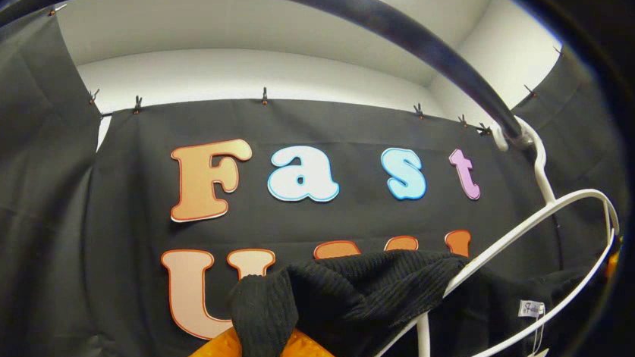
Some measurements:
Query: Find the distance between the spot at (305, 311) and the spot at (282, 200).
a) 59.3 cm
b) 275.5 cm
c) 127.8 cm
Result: a)
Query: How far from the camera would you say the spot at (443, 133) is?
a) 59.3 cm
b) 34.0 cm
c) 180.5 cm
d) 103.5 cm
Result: d)
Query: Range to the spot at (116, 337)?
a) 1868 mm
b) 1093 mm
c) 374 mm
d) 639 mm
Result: c)
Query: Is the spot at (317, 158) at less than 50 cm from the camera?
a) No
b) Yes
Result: a)
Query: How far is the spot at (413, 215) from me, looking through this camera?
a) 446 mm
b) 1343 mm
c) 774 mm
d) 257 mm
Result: c)
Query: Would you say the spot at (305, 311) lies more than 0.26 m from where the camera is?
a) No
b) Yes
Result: a)
